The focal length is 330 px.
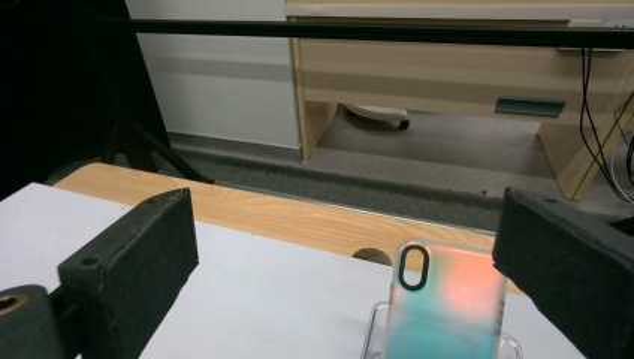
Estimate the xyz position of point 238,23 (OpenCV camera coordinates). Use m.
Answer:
(-0.242, -0.486, 1.008)

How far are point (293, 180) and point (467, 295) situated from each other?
137.1 cm

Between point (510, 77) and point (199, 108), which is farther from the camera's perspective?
point (199, 108)

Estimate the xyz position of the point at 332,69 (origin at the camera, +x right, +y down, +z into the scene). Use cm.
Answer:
(6.9, -45.7, 135.3)

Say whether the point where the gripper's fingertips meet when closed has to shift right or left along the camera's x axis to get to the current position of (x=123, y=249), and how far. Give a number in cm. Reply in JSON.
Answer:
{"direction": "left", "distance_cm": 4.6}

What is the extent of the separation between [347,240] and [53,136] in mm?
1404

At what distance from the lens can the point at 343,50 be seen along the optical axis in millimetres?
1289

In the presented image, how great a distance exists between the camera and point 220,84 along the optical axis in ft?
5.040

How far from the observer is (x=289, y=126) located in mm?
1569

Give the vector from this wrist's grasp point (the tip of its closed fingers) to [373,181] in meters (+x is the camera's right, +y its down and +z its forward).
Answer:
(0.257, 0.006, 1.406)

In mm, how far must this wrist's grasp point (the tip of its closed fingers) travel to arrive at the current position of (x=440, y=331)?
166

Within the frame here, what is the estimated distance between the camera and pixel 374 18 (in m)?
1.120

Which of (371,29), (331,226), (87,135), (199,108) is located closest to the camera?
(331,226)

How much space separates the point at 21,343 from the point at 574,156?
1.700 metres

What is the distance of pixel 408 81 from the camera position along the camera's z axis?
1273mm

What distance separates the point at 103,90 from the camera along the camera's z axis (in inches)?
52.07

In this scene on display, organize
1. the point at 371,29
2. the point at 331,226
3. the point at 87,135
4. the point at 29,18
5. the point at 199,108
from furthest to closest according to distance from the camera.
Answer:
the point at 199,108
the point at 87,135
the point at 29,18
the point at 371,29
the point at 331,226

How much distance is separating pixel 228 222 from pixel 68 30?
1.273 meters

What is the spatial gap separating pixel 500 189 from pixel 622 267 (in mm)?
1568

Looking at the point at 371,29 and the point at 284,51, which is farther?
the point at 284,51

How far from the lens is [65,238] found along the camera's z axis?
42.1 cm

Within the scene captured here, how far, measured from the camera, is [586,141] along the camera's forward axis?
45.96 inches

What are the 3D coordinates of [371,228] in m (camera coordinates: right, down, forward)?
(0.074, 0.066, 0.436)

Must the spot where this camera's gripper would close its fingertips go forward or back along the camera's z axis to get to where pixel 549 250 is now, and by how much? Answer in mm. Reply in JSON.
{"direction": "back", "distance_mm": 39}

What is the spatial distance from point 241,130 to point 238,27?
28.20 inches

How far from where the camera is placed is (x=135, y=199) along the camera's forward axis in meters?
0.500

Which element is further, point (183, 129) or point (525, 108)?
point (183, 129)
